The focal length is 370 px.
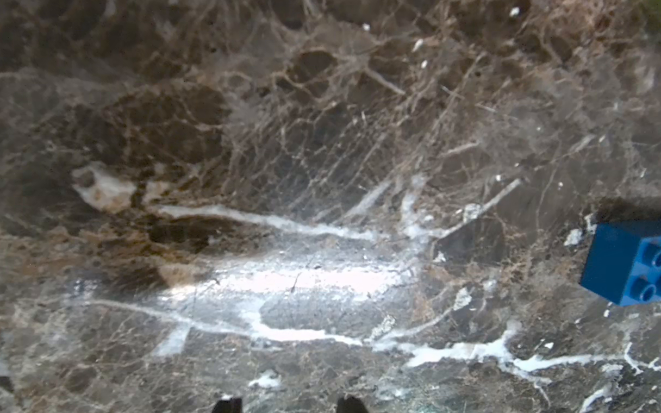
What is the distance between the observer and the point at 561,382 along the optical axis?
223 millimetres

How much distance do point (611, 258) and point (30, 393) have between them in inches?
9.67

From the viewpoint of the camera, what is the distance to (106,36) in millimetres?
93

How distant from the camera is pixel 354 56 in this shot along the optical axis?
0.400ft

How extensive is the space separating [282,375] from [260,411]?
18 millimetres

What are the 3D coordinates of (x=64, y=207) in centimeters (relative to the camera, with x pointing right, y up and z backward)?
(-7.9, 0.0, -10.0)

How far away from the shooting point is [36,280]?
10.2 cm

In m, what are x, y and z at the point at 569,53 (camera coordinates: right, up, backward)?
(0.092, 0.056, -0.156)

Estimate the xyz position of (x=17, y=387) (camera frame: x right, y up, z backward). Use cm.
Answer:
(-10.4, -5.6, -10.8)

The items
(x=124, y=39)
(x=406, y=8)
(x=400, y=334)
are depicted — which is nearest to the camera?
(x=124, y=39)

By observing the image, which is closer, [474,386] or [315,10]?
[315,10]

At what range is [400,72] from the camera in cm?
13.0

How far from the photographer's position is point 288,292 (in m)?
0.137

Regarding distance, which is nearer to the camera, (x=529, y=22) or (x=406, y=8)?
(x=406, y=8)

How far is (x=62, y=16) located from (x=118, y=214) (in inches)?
2.06

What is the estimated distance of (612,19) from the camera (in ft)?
0.523

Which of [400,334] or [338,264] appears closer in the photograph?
[338,264]

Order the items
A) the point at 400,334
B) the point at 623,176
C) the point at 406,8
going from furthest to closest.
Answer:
the point at 623,176, the point at 400,334, the point at 406,8

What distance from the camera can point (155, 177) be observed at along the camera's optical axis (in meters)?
0.108

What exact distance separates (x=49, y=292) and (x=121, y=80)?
2.58 inches

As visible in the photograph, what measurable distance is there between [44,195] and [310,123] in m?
0.083

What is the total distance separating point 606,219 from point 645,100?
0.173 ft

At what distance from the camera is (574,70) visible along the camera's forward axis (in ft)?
0.524
